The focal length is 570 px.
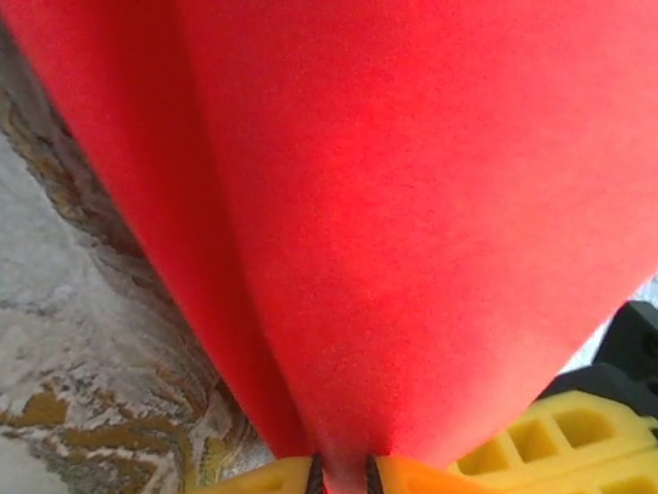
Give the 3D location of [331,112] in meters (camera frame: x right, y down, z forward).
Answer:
(0.000, -0.016, 0.067)

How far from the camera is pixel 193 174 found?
6.6 cm

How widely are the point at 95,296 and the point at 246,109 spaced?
2.9cm

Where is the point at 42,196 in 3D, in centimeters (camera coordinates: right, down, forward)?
(-3.1, -0.6, 6.2)

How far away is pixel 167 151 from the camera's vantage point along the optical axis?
64mm

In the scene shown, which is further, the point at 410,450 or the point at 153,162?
the point at 410,450

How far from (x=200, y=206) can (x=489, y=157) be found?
0.04 m

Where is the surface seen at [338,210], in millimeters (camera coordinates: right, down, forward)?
(1, -5, 72)

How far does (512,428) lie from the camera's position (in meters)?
0.12

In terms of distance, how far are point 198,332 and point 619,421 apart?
0.10 m

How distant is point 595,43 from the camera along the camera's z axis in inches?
2.95

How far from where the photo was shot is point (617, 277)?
94 mm

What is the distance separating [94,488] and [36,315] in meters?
0.03

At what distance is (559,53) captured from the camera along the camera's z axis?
0.07 m

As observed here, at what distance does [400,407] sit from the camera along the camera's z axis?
0.09 m

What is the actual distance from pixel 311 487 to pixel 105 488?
2.8cm

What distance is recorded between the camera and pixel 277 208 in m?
0.07

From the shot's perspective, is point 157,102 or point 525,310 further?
point 525,310

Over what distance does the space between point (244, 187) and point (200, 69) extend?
0.56 inches

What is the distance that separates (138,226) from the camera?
6.8 centimetres
